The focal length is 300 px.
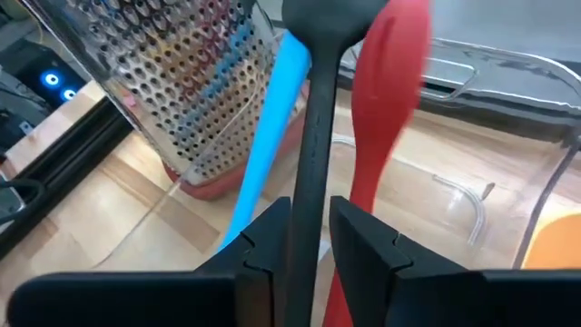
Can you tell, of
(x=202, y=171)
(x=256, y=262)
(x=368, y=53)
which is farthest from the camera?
(x=202, y=171)

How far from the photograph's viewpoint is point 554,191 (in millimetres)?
199

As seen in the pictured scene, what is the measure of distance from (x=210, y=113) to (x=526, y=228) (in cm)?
22.6

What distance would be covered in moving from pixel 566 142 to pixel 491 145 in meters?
0.048

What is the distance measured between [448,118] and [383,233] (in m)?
0.215

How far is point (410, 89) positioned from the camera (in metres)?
0.156

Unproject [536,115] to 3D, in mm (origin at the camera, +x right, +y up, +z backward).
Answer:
(193, 37, -229)

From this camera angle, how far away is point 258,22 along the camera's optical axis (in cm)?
20.3

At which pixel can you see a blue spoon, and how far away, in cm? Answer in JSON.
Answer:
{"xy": [273, 128], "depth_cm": 18.5}

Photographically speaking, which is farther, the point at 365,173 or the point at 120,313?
the point at 365,173

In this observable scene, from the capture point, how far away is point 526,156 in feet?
0.709

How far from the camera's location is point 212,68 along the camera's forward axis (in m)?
0.195

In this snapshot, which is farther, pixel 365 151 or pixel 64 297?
pixel 365 151

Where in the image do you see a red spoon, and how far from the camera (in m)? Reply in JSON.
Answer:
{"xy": [386, 101], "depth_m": 0.158}

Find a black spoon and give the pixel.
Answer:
(313, 136)

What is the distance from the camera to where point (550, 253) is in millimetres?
116

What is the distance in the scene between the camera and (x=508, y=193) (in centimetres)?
20.5

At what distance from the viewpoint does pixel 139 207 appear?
0.961 ft

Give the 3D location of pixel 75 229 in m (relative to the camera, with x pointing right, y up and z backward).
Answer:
(-0.217, -0.067, -0.300)

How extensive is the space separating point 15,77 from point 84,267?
5.805 ft
